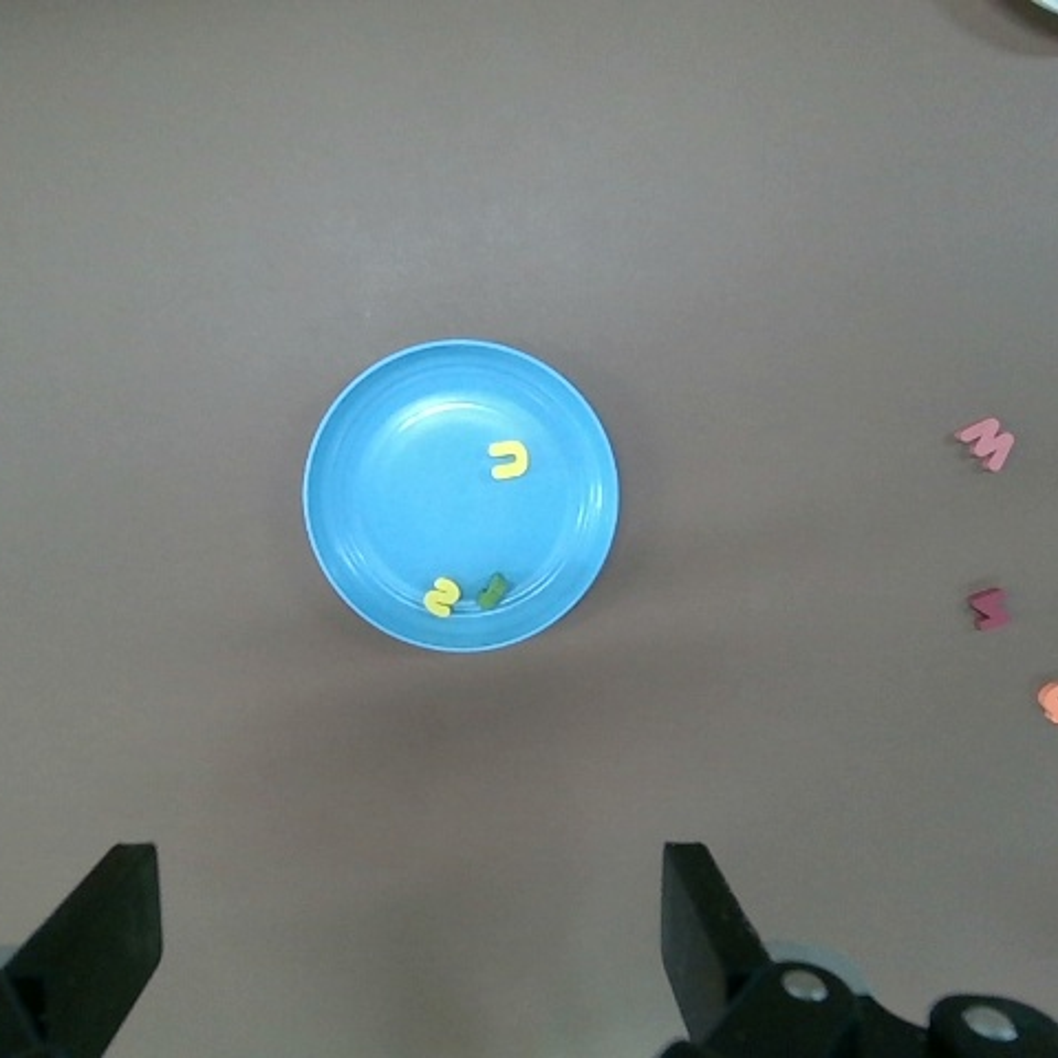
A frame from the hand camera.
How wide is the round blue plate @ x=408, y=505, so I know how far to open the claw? 19.7 centimeters
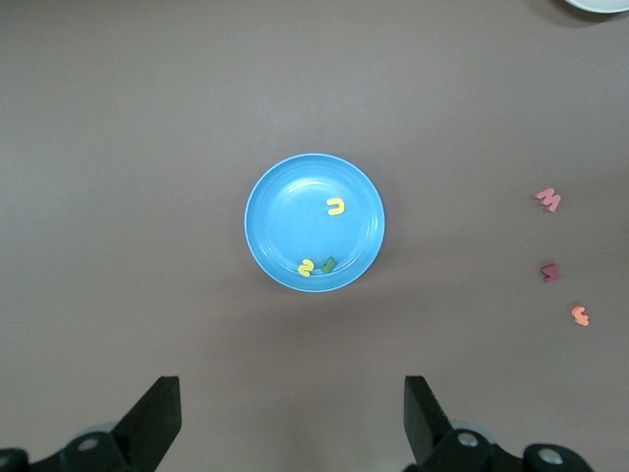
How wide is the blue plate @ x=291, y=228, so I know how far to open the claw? 19.7 centimeters
